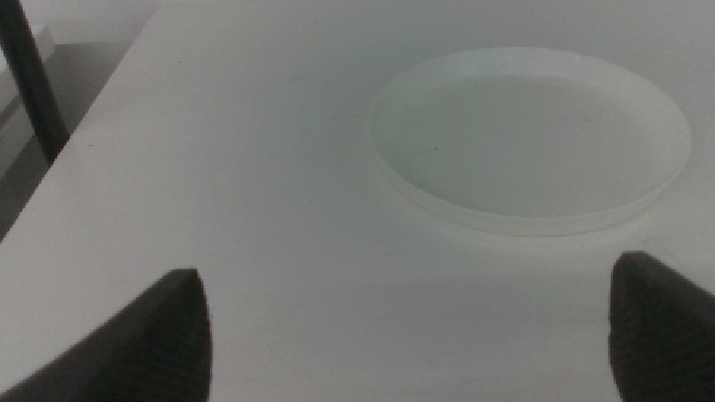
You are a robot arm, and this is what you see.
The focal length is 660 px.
Which side edge, left or right, could the white bowl near (531, 141) reach only after the longer sideways trip?
a) right
b) left
b)

Hooking the white bowl near (531, 141) and towing it leftward across the picture would take it which way, away from the centre or toward the centre?
a) toward the centre
b) away from the centre
a)

